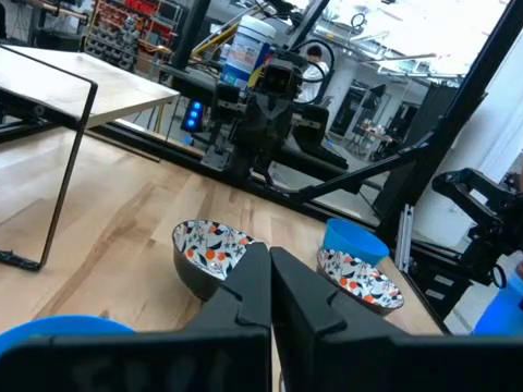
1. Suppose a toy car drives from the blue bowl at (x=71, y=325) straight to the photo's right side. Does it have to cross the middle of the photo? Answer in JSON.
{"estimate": "yes"}
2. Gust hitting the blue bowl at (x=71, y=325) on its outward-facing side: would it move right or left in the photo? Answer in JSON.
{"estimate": "right"}
